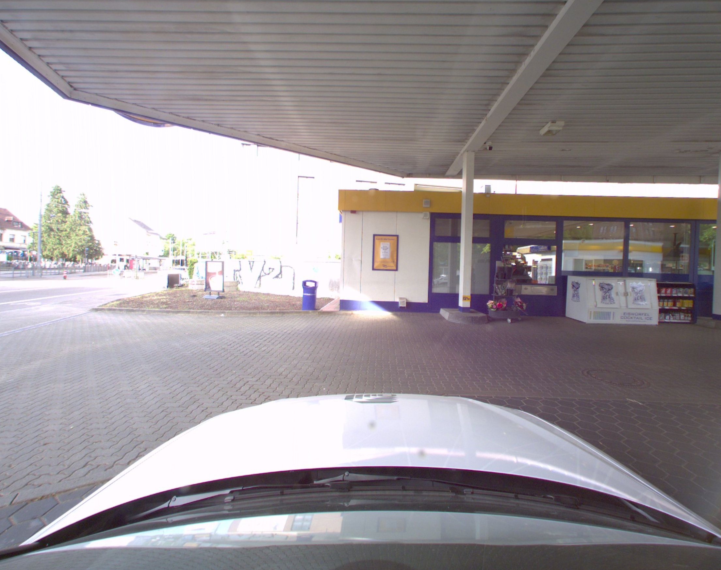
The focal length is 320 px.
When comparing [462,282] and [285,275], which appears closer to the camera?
[462,282]

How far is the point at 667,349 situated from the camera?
5929mm

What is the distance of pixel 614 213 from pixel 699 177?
177 inches

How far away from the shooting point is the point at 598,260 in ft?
44.6

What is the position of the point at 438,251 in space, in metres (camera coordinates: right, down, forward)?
(2.35, -0.98, 9.34)

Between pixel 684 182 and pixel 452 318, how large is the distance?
961 cm

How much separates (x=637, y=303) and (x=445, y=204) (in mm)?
5552

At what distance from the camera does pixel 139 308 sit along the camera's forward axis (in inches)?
433

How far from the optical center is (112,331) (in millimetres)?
7879

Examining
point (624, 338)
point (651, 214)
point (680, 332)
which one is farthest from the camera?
point (651, 214)

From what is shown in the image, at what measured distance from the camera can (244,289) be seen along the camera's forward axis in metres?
18.6

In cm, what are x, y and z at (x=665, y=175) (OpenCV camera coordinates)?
(1018, -359, 1023)

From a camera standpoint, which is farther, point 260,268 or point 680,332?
point 260,268

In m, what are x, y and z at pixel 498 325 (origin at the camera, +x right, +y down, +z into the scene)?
(3.34, 0.95, 7.62)

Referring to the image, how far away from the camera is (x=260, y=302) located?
11773 millimetres

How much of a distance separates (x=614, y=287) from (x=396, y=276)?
5703 millimetres

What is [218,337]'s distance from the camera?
6.84m

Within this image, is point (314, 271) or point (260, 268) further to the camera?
point (260, 268)

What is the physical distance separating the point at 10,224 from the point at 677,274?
104233 mm

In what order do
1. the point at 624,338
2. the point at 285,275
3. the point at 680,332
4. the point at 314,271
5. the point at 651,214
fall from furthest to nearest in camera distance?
the point at 285,275 → the point at 314,271 → the point at 651,214 → the point at 680,332 → the point at 624,338

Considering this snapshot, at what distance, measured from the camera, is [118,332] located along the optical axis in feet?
25.5

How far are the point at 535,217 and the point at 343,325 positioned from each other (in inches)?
249

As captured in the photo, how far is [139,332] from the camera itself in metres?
7.67
